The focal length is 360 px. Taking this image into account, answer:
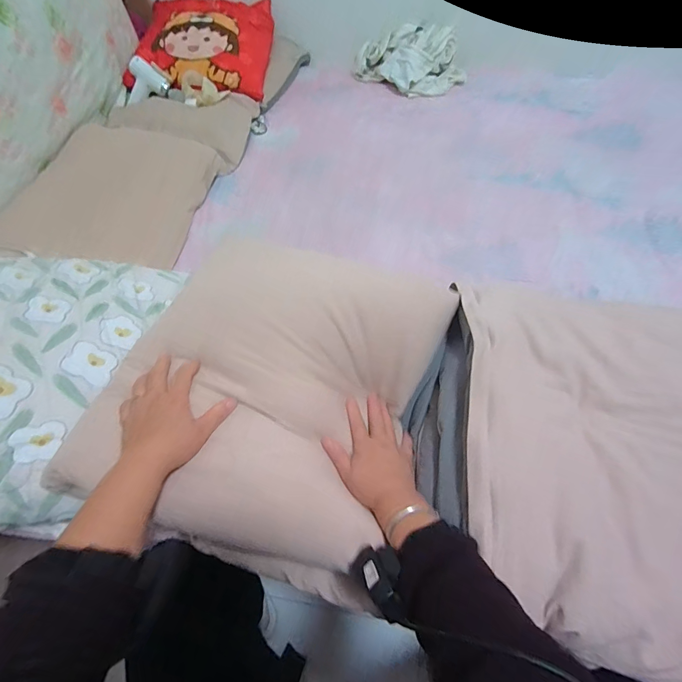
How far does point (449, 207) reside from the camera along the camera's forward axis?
0.857 m

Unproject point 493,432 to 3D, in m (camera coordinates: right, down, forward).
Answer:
(0.177, 0.106, 0.424)

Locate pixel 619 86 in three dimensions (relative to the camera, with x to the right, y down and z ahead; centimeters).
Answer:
(81.8, -74.8, 106.9)

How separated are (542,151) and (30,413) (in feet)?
4.070

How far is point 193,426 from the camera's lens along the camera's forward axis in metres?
0.420

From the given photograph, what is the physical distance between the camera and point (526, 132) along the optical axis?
3.378 ft

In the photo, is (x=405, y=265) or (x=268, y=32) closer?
(x=405, y=265)

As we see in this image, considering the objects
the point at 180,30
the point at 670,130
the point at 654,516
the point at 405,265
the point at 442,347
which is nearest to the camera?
the point at 654,516

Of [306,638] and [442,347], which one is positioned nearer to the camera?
[442,347]

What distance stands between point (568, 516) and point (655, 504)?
102 millimetres

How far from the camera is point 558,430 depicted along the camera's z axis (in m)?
0.435

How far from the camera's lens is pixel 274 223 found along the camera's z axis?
2.848 ft

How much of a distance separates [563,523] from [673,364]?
10.42 inches

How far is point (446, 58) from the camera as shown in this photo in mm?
1111

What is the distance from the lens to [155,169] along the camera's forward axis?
0.831m

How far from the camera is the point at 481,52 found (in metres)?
1.215

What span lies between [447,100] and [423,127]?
174 mm

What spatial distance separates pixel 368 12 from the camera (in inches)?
48.47

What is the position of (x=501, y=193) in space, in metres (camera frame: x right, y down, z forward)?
(0.386, -0.356, 0.877)

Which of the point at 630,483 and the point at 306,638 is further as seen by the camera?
the point at 306,638

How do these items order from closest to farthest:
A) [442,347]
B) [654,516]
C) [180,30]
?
[654,516] < [442,347] < [180,30]

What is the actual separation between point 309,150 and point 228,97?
0.303 meters

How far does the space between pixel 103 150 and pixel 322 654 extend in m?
1.218
